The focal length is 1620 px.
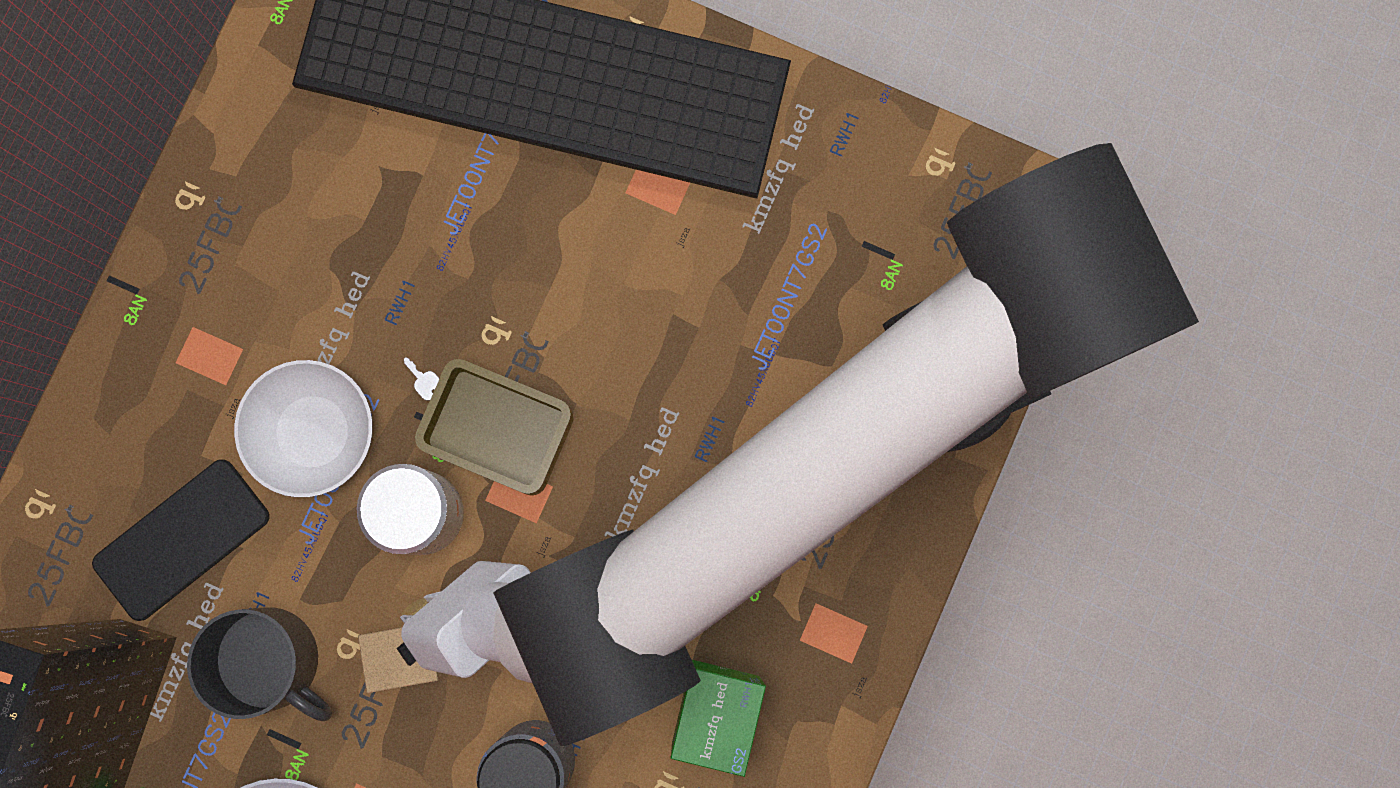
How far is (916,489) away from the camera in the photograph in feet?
4.736

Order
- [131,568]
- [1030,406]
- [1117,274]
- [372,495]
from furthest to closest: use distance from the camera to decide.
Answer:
[1030,406] > [131,568] > [372,495] > [1117,274]

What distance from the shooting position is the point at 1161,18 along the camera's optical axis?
2.314 meters

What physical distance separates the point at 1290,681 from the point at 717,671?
3.914 feet

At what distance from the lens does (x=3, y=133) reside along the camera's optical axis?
1389 mm

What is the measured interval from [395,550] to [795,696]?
0.373m

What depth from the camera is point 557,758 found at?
1286mm

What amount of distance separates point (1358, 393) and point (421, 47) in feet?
4.744

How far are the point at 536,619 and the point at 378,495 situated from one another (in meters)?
0.350

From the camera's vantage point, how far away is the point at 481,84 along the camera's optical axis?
4.800ft

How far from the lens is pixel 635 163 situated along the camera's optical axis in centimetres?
145.9

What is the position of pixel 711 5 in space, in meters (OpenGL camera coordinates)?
(0.016, 0.554, -2.311)

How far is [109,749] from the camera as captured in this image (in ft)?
4.384

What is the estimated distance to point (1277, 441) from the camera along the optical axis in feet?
7.379

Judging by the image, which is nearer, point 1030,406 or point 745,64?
point 745,64

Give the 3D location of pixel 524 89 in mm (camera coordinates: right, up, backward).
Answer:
(-158, 275, -1463)
